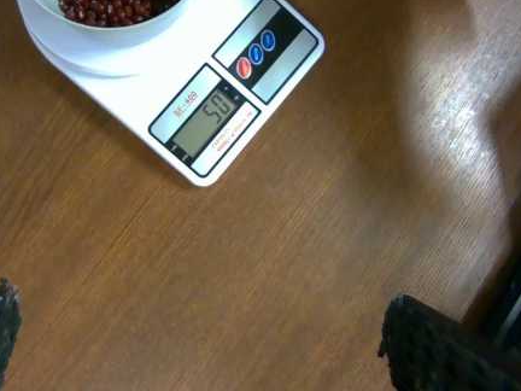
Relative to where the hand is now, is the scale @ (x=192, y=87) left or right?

Left for the scale @ (x=192, y=87).

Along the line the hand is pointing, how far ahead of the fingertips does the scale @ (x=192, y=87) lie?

That'd be 21.7 cm.

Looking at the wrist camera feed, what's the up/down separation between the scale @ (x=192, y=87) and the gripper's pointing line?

0.3 cm up in the tool frame.

